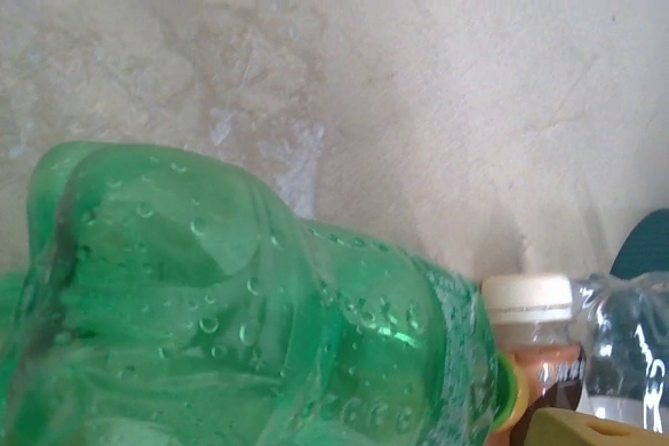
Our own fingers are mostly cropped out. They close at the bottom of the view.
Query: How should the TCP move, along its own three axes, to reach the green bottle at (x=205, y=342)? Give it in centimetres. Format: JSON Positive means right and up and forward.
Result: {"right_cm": -1.5, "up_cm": 3.3, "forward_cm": -1.4}
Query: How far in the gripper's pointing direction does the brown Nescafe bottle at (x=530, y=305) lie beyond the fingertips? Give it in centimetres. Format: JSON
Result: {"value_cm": 7.5}
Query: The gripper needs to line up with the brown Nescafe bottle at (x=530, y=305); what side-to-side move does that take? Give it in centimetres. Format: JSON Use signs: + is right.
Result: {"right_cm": 8.5}
